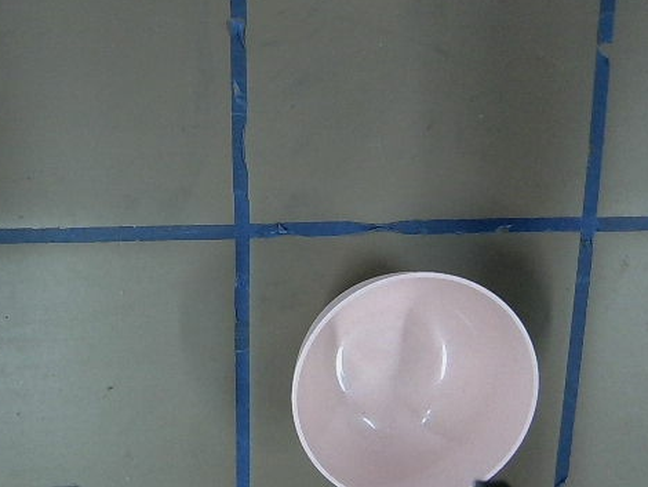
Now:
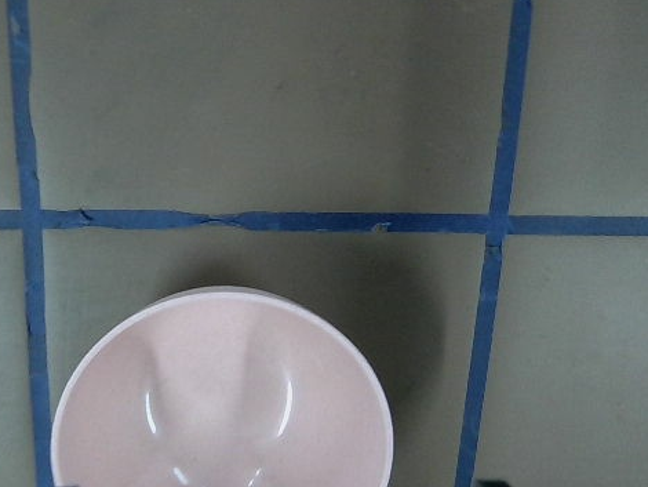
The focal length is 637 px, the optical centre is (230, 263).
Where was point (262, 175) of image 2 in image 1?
[415, 193]
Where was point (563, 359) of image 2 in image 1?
[640, 325]
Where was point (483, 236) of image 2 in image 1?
[578, 233]
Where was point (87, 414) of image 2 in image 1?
[300, 373]
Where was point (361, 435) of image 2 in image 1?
[505, 381]
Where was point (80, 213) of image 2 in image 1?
[279, 225]
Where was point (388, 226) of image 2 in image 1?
[508, 228]
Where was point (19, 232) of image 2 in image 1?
[233, 241]
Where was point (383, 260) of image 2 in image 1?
[504, 253]
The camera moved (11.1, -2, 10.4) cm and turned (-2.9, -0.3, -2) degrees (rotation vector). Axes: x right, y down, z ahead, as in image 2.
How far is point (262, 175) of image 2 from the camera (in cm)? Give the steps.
Same point in image 1: (415, 193)
Lens distortion: small
Without the rotation = (415, 193) rotated by (2.9, 0.3, 2) degrees = (423, 167)
Shift in x = 423 − 262 = 161 px
Pixels from centre = 423 − 230 = 193 px
Depth = (focal length × move right − pixels from centre × move ahead) / shift = (637 × 11.1 − 193 × 10.4) / 161 = (7070.7 − 2007.2) / 161 = 5063.5 / 161 = 31.5 cm
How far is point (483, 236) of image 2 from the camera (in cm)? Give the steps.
Same point in image 1: (578, 233)
Lens distortion: small
Without the rotation = (578, 233) rotated by (2.9, 0.3, 2) degrees = (585, 213)
Shift in x = 585 − 483 = 102 px
Pixels from centre = 585 − 230 = 355 px
Depth = (focal length × move right − pixels from centre × move ahead) / shift = (637 × 11.1 − 355 × 10.4) / 102 = (7070.7 − 3692) / 102 = 3378.7 / 102 = 33.1 cm
